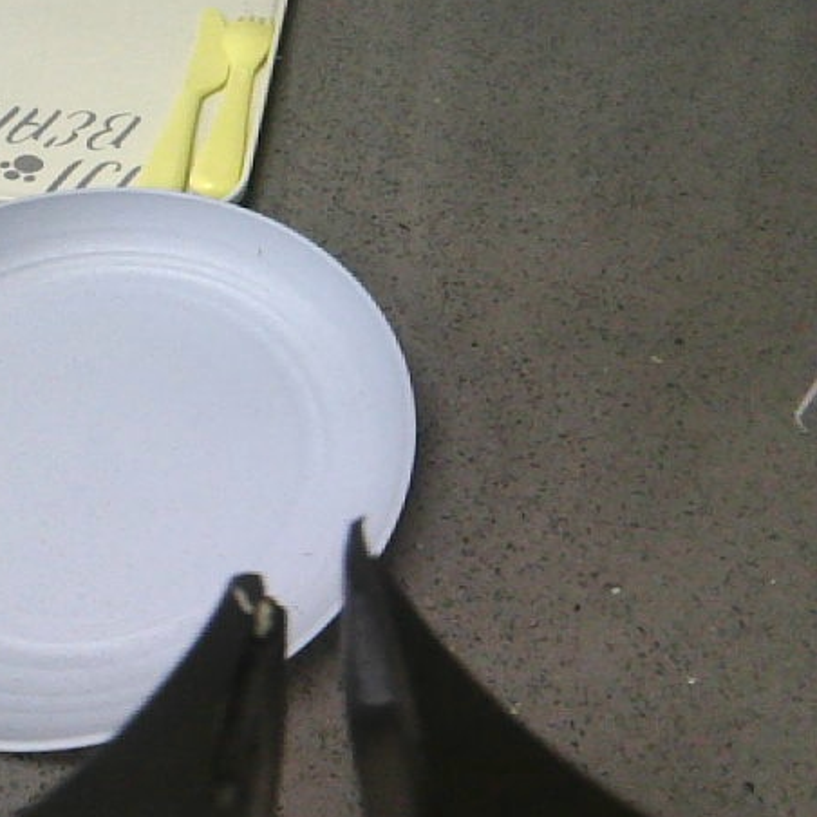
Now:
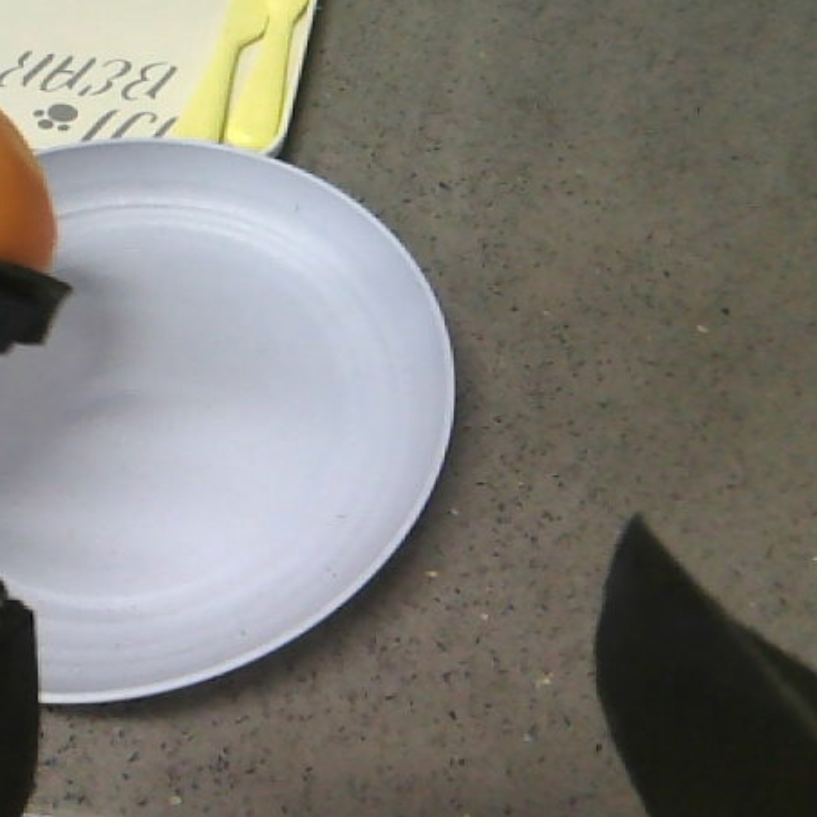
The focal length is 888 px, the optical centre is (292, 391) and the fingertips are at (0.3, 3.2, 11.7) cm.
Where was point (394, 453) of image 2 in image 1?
[358, 490]
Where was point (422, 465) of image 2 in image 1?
[385, 502]
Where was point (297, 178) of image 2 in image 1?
[259, 223]
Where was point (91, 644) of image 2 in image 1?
[62, 690]
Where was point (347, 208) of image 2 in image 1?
[309, 252]
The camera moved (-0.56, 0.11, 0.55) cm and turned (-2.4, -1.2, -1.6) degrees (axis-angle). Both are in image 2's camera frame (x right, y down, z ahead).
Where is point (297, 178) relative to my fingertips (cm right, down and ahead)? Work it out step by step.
Match in image 1: (259, 223)
Lens distortion: small
Without the rotation = (259, 223) rotated by (2.4, 1.2, 1.6) degrees = (283, 184)
Disparity in x = 283 − 297 = -14 px
Pixels from centre = 283 − 292 = -9 px
Depth = (focal length × move right − pixels from centre × move ahead) ÷ disparity = (888 × (-0.56) − (-9) × 0.55) ÷ (-14) = (-497.28 − (-4.95)) ÷ (-14) = -492.33 ÷ (-14) = 35.2 cm
Right of the camera = (x − centre x) × depth ÷ focal length = (297 − 292) × 35.2 ÷ 888 = 0.2 cm
Down from the camera = (y − centre y) × depth ÷ focal length = (178 − 391) × 35.2 ÷ 888 = -8.4 cm
Offset = (right, down, depth) − fingertips = (0.2, -8.4, 35.2) − (0.3, 3.2, 11.7) = (-0.1, -11.6, 23.5) cm
Would the fingertips close on that exact spot? no
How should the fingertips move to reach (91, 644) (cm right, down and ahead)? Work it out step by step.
Match in image 1: (62, 690)
Lens distortion: small, but the shift is too small to rely on once the turn is undone
Depth ≈ 26.7 cm
Right of the camera = (x − centre x) × depth ÷ focal length = (91 − 292) × 26.7 ÷ 888 = -6.0 cm
Down from the camera = (y − centre y) × depth ÷ focal length = (644 − 391) × 26.7 ÷ 888 = 7.6 cm
Offset = (right, down, depth) − fingertips = (-6.0, 7.6, 26.7) − (0.3, 3.2, 11.7) = (-6.3, 4.4, 15.0) cm
Would the fingertips close on that exact spot? no
